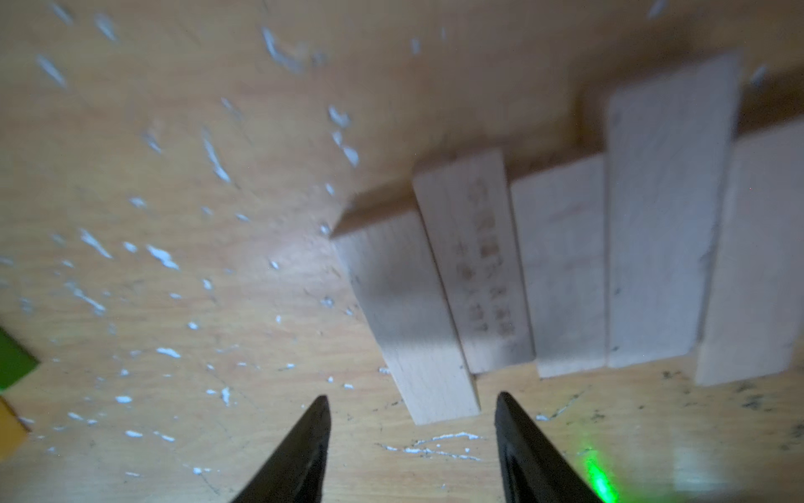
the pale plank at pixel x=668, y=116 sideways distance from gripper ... Right 62 mm
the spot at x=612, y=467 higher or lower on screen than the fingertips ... Lower
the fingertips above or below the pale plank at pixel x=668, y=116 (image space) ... Below
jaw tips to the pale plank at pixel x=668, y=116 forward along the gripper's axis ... 10 mm
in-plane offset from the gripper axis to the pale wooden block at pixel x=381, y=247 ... Left 7 mm / up 51 mm
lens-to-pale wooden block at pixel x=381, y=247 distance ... 83 mm
